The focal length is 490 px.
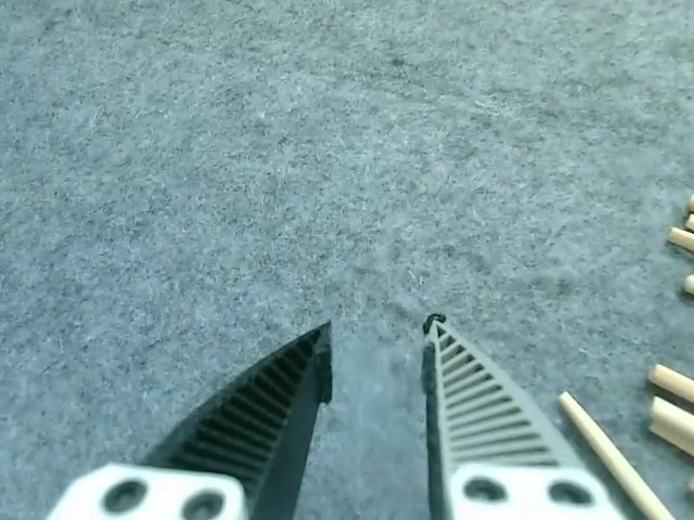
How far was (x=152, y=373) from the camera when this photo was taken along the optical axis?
0.591 feet

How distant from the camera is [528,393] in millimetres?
147

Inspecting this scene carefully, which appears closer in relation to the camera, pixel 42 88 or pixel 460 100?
pixel 460 100

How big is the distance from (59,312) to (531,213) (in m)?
0.19

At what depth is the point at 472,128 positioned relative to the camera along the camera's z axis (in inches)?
7.18

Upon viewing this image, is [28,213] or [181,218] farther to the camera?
[28,213]

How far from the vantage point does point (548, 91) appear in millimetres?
180

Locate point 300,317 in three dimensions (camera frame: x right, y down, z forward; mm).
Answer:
(-16, 21, 174)

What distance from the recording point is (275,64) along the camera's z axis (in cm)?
21.8

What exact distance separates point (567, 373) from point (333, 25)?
17.0 centimetres

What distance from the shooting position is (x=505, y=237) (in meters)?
0.16

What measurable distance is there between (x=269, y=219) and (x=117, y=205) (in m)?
0.07

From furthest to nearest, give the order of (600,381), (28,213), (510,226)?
1. (28,213)
2. (510,226)
3. (600,381)

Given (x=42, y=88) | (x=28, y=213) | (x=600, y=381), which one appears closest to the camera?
(x=600, y=381)

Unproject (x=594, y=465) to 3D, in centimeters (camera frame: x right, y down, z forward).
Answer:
(6.9, 5.7, 13.6)

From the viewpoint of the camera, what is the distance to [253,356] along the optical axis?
173mm

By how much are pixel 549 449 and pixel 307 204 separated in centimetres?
12.7

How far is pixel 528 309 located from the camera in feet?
0.51

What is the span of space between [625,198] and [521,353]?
0.06m

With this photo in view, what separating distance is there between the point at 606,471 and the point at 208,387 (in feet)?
0.41

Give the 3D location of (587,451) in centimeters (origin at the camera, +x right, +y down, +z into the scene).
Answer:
(6.7, 5.4, 13.7)

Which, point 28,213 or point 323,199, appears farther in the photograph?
point 28,213

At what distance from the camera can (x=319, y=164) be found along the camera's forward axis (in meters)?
0.19
